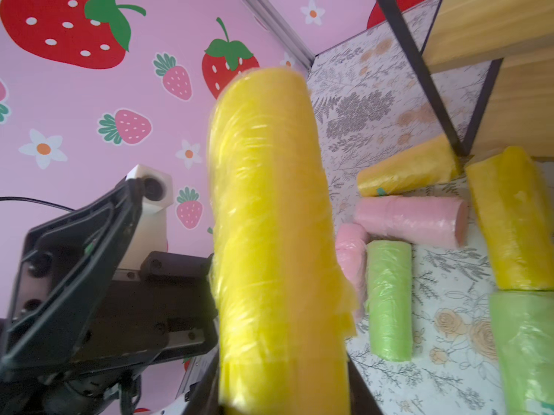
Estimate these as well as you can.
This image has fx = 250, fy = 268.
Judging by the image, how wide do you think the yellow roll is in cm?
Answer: 5.5 cm.
